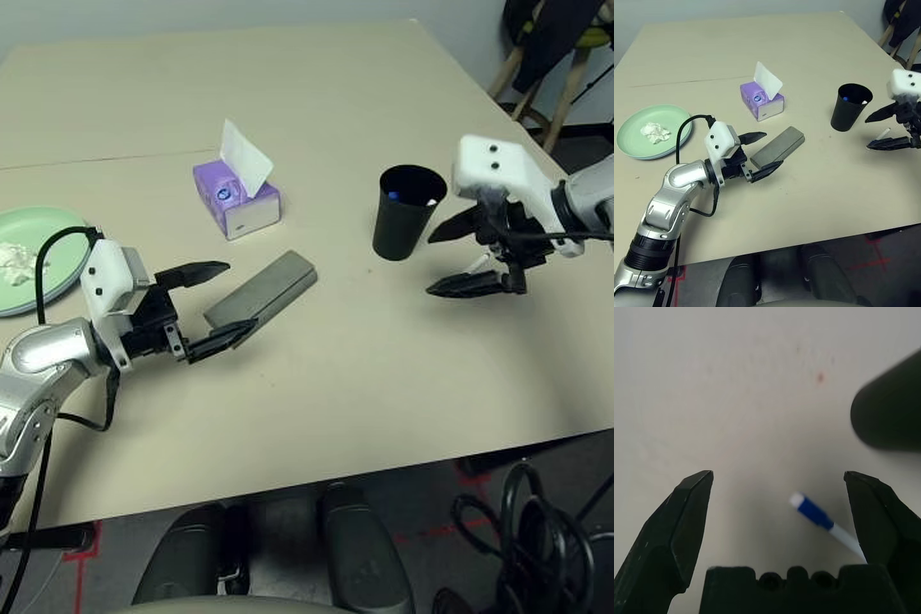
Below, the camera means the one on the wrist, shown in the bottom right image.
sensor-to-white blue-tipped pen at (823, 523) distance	8.4 in
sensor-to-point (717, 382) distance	7.6 in
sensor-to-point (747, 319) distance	7.7 in
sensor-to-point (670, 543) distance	2.9 in
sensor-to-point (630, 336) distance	7.2 in
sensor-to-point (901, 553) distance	3.2 in
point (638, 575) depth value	2.5 in
